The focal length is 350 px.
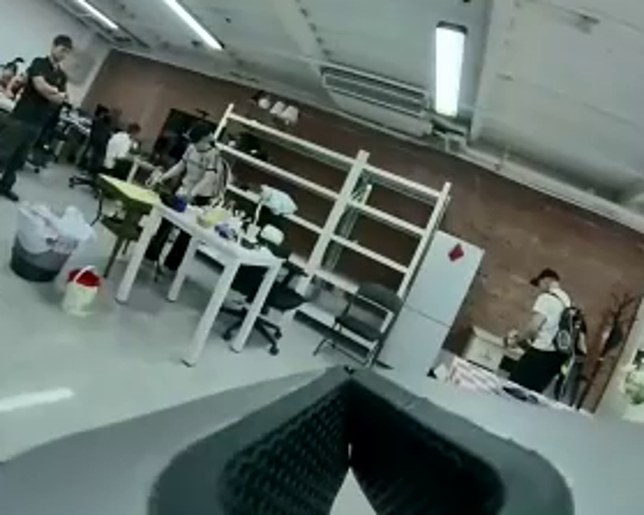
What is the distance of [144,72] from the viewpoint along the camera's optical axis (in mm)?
5042

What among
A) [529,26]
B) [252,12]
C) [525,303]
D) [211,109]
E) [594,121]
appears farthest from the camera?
[211,109]

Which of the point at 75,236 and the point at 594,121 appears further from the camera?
the point at 594,121

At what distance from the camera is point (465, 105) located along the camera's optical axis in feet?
9.993

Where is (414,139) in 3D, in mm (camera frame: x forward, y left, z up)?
(4186, -1180, 1501)

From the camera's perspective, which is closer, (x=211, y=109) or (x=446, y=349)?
(x=446, y=349)

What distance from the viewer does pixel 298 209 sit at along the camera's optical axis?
4491 mm

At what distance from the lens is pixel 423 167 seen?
418.7 cm

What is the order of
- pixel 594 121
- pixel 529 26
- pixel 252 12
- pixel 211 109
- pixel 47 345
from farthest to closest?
pixel 211 109 > pixel 252 12 > pixel 594 121 > pixel 529 26 > pixel 47 345

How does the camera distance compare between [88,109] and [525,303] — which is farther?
[88,109]

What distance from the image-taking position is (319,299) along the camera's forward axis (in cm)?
446.2

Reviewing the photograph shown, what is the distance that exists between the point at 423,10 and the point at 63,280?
3324mm

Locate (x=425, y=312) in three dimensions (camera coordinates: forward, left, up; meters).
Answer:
(3.513, -1.058, -0.588)

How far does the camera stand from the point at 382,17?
2.547 m

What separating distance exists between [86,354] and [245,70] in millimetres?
4596

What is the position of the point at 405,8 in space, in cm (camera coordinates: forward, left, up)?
(229.5, -64.5, 198.0)

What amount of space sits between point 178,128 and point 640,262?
663.5 centimetres

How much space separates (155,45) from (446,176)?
500.0 cm

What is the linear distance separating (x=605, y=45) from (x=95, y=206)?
5.587m

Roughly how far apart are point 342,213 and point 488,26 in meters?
2.448

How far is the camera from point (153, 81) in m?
4.995

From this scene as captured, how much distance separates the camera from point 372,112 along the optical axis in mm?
4148

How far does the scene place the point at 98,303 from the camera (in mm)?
2174
